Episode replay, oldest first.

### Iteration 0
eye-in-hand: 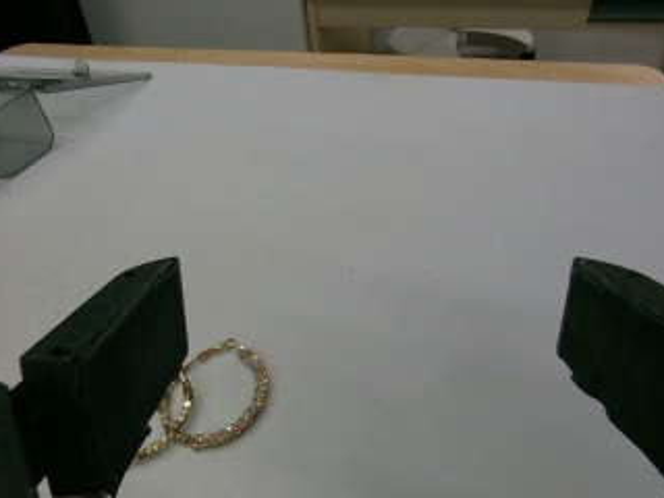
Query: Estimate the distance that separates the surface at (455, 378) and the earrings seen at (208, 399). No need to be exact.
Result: It's about 0.10m.

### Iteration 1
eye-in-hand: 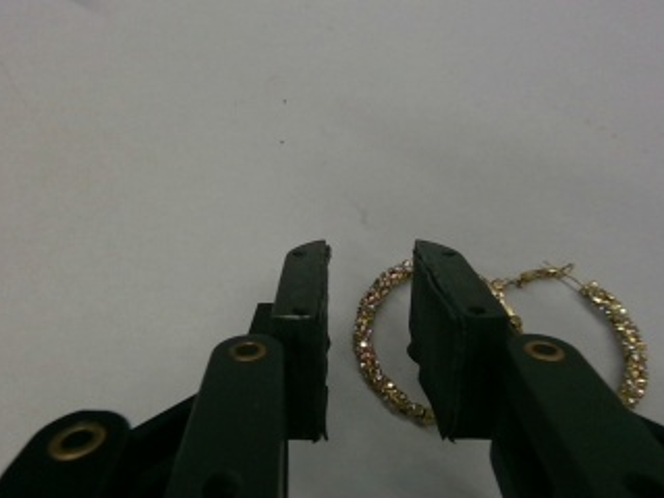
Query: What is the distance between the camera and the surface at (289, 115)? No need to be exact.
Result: I'd say 0.15m.

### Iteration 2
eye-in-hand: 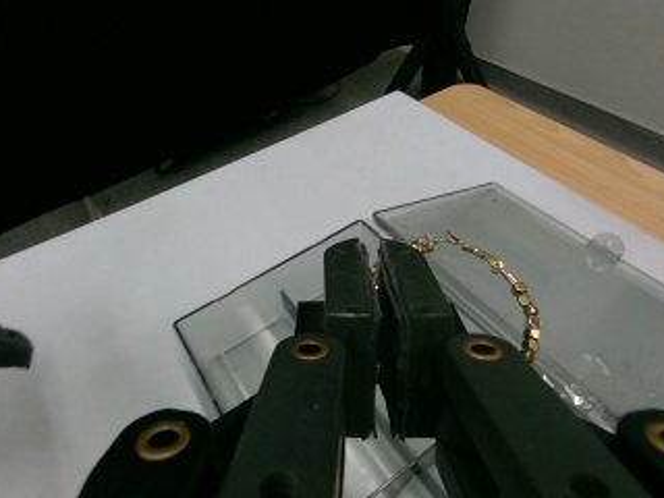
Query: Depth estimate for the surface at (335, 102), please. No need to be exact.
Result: Looks like 1.65m.
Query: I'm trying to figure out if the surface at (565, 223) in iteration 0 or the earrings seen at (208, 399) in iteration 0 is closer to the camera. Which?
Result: The earrings seen at (208, 399) in iteration 0, by the look of it.
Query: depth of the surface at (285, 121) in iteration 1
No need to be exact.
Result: Approximately 0.15m.
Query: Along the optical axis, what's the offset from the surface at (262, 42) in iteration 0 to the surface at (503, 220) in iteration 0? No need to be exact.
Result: Estimated -1.28m.
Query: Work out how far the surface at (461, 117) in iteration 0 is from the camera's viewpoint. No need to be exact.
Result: Around 0.33m.
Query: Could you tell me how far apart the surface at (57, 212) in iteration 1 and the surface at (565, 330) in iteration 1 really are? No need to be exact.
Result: The distance is about 0.15m.
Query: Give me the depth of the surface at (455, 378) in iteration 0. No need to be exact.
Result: That's 0.18m.
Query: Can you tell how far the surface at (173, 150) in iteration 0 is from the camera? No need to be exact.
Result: Roughly 0.33m.
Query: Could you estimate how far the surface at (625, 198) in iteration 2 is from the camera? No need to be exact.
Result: 0.35m, roughly.
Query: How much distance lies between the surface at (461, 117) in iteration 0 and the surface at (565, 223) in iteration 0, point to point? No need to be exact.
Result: Roughly 0.13m in a straight line.
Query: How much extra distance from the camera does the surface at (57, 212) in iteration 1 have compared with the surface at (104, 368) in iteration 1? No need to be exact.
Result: The gap is 0.02m.
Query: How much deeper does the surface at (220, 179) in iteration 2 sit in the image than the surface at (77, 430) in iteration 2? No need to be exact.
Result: That's about 0.14m.
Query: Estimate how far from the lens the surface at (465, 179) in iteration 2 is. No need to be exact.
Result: About 0.35m from the camera.
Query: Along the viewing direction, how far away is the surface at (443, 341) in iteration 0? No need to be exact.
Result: The surface at (443, 341) in iteration 0 sits about 0.19m away.
